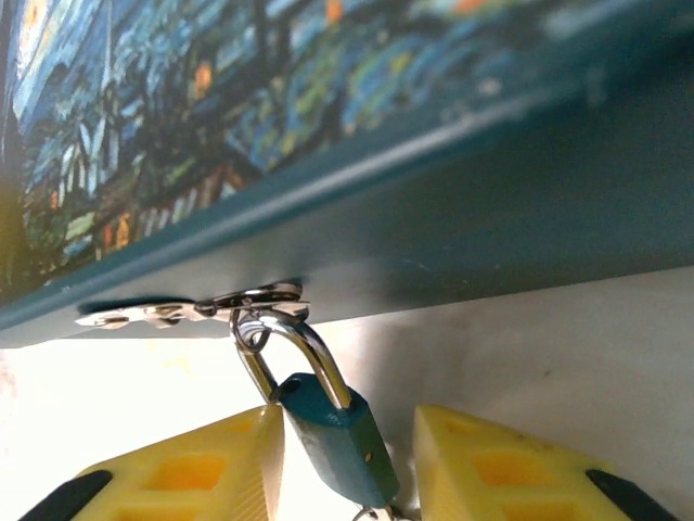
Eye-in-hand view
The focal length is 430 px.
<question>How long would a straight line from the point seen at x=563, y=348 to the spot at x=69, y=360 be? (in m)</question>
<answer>approx. 0.268 meters</answer>
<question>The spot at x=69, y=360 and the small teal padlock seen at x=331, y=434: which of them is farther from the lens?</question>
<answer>the spot at x=69, y=360</answer>
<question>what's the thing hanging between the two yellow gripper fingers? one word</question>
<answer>Padlock</answer>
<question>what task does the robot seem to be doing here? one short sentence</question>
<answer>It seems to be reaching to grip the padlock on the box's latch.</answer>
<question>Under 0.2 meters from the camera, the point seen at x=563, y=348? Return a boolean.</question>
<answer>true</answer>
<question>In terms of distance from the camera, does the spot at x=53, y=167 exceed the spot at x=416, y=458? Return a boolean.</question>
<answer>false</answer>
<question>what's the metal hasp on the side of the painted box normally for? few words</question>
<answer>Fastening the lid shut</answer>
